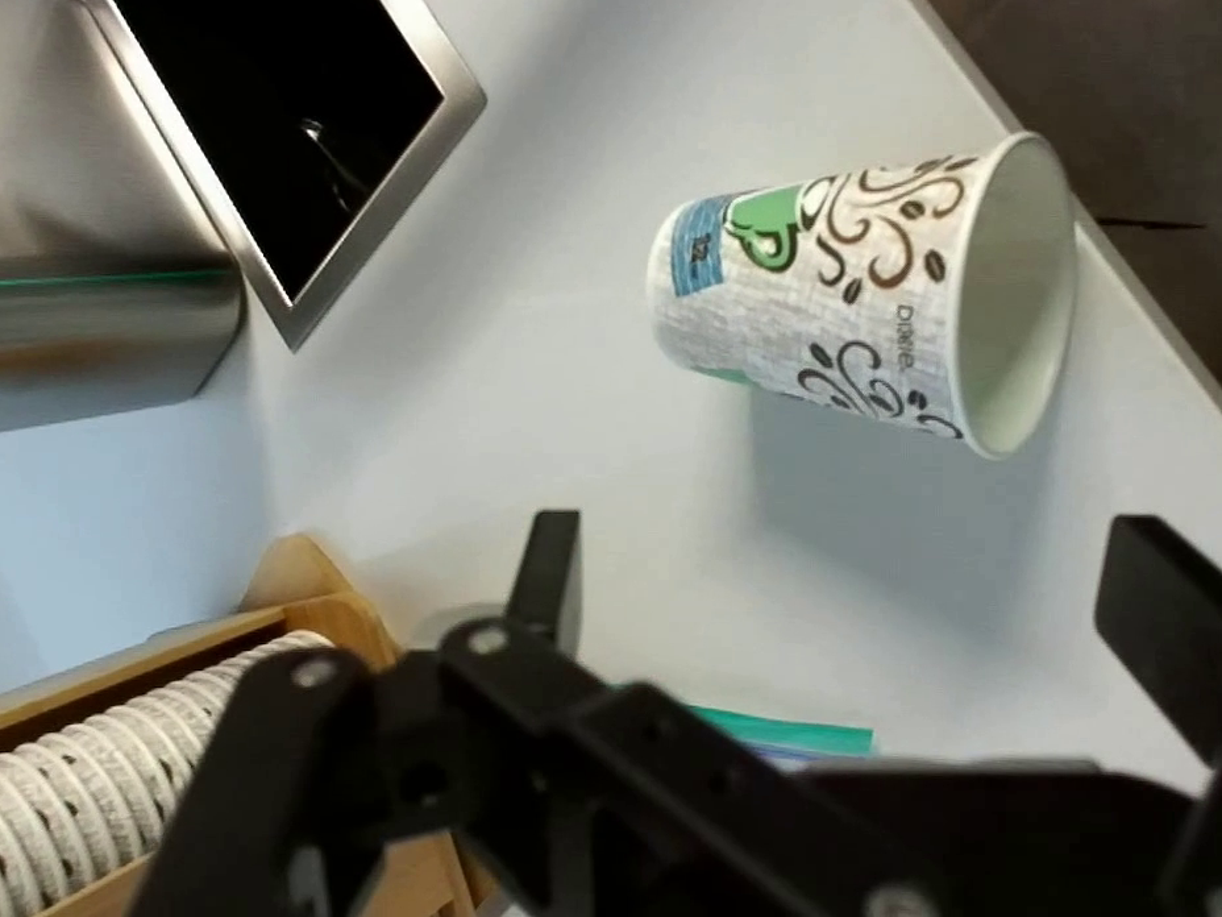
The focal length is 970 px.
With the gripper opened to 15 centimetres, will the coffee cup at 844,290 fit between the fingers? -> Yes.
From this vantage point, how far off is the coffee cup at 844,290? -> The coffee cup at 844,290 has a depth from the camera of 25.8 centimetres.
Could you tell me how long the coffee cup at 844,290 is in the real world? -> At its longest, the coffee cup at 844,290 measures roughly 12.5 centimetres.
